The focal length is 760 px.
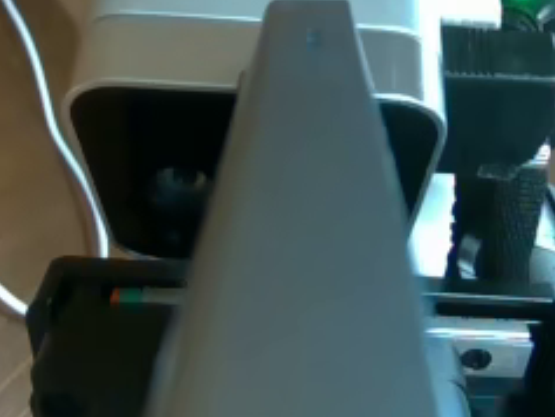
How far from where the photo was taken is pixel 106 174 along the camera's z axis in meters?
0.10

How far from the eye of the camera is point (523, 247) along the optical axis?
7.71 inches

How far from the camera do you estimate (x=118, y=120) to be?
86 mm

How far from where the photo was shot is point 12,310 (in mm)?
590

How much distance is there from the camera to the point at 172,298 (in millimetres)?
132

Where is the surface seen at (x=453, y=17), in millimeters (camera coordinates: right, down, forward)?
(21, -22, 89)

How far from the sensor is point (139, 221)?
104 mm

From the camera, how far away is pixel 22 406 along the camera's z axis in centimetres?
55.2

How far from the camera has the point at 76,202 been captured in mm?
731

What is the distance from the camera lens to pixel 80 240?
707 mm
